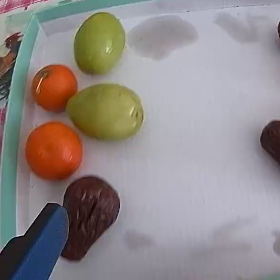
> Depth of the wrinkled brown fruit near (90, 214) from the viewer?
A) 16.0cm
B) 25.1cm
A)
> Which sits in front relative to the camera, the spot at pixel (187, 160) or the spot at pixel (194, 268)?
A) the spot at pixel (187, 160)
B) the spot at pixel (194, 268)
B)
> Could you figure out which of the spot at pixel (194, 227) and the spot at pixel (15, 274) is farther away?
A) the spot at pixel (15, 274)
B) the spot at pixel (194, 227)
B)
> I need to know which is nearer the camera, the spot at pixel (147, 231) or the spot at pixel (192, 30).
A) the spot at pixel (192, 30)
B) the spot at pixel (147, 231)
B)
